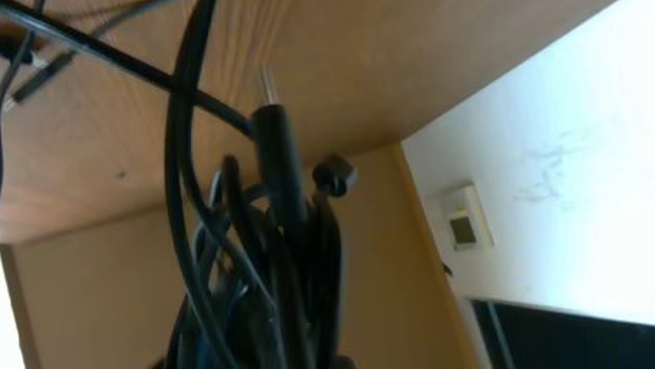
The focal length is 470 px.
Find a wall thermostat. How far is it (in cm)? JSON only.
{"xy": [463, 211], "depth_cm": 91.1}
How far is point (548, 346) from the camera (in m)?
0.818
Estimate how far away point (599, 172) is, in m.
0.579
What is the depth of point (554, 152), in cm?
63.8
